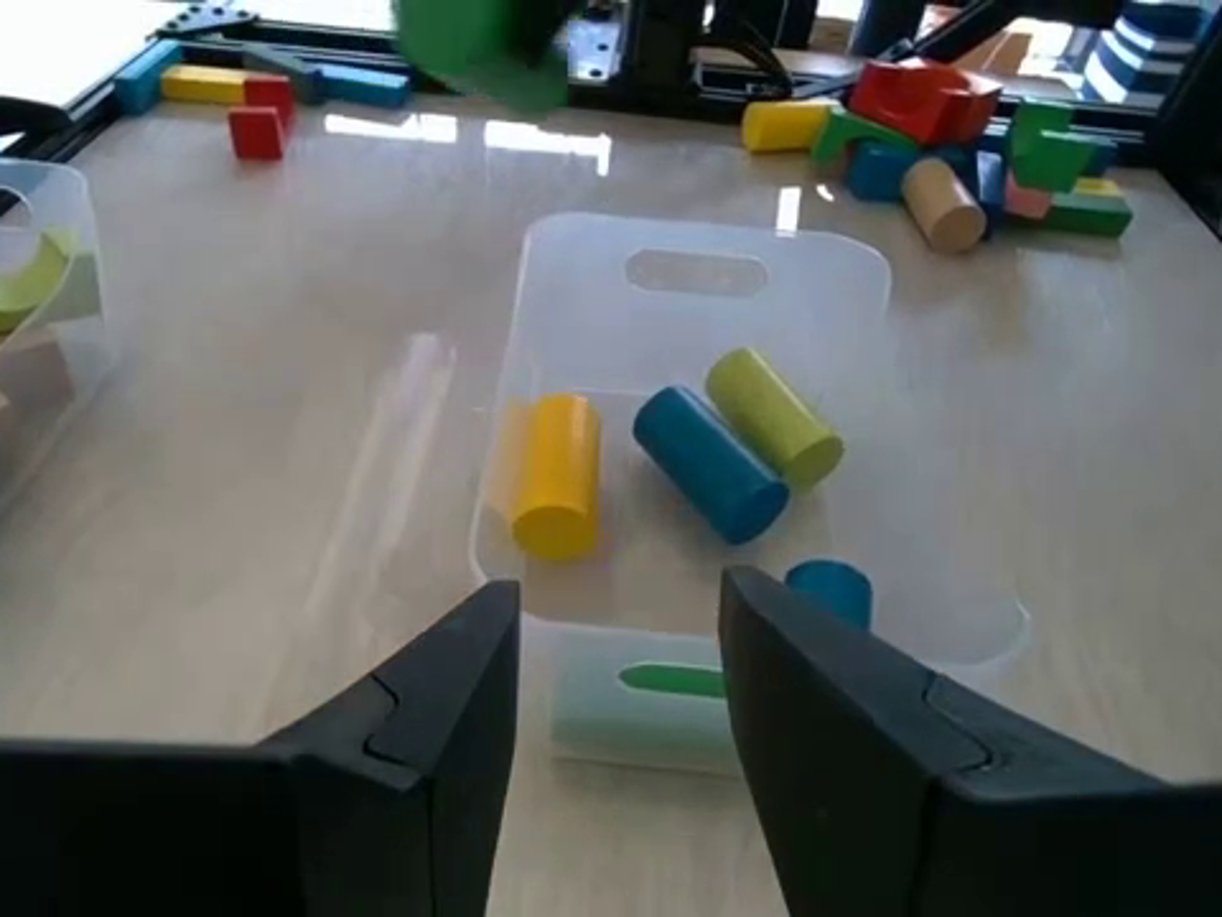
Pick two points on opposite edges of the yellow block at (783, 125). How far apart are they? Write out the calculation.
Real size ≈ 5.4 cm
Edge pixels: (741, 128), (823, 124)
Size in pixels = sqrt((823 - 741)^2 + (128 - 124)^2) = 82 px
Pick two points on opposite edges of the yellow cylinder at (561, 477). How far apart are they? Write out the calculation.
Real size ≈ 2.8 cm
Edge pixels: (521, 476), (598, 478)
Size in pixels = sqrt((598 - 521)^2 + (478 - 476)^2) = 77 px
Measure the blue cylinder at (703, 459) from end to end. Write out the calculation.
Real size ≈ 6.6 cm
Edge pixels: (647, 401), (768, 525)
Size in pixels = sqrt((768 - 647)^2 + (525 - 401)^2) = 173 px
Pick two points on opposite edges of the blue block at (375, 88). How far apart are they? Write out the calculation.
Real size ≈ 6.0 cm
Edge pixels: (325, 80), (407, 94)
Size in pixels = sqrt((407 - 325)^2 + (94 - 80)^2) = 83 px
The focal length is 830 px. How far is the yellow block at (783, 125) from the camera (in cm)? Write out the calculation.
Depth = focal length * real size / size in pixels = 830 * 5.4 / 82 = 54.7 cm
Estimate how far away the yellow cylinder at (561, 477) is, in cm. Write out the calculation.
Depth = focal length * real size / size in pixels = 830 * 2.8 / 77 = 30.2 cm
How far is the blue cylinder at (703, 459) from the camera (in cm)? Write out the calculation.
Depth = focal length * real size / size in pixels = 830 * 6.6 / 173 = 31.7 cm
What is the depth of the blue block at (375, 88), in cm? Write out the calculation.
Depth = focal length * real size / size in pixels = 830 * 6.0 / 83 = 60.0 cm
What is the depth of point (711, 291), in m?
0.338
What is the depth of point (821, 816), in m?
0.075
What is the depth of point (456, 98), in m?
0.599
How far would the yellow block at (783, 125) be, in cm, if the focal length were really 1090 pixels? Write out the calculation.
Depth = focal length * real size / size in pixels = 1090 * 5.4 / 82 = 71.8 cm
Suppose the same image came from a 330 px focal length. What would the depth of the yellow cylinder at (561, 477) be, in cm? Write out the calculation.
Depth = focal length * real size / size in pixels = 330 * 2.8 / 77 = 12.0 cm
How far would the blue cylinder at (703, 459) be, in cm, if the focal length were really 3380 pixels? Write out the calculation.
Depth = focal length * real size / size in pixels = 3380 * 6.6 / 173 = 128.9 cm
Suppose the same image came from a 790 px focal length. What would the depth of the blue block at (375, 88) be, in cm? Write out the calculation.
Depth = focal length * real size / size in pixels = 790 * 6.0 / 83 = 57.1 cm
